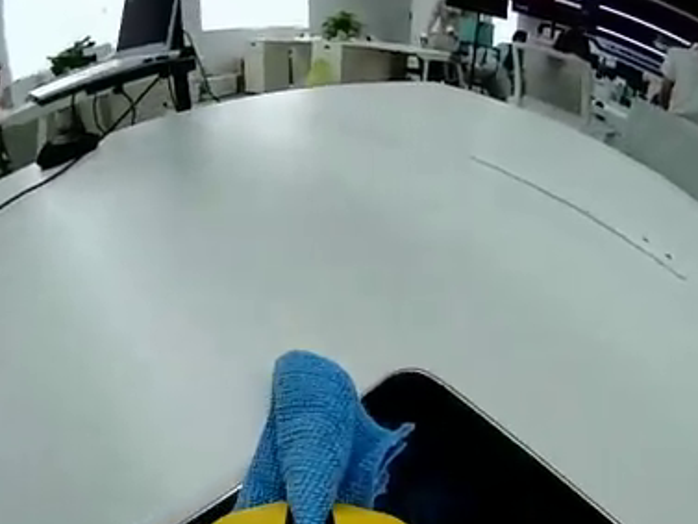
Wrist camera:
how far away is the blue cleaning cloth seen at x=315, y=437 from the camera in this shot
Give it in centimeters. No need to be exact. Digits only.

11

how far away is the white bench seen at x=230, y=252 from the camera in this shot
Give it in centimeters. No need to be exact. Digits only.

25

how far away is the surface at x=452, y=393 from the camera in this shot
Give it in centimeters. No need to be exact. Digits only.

16

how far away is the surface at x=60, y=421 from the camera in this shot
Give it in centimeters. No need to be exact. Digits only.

13

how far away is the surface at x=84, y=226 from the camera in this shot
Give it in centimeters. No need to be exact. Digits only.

27

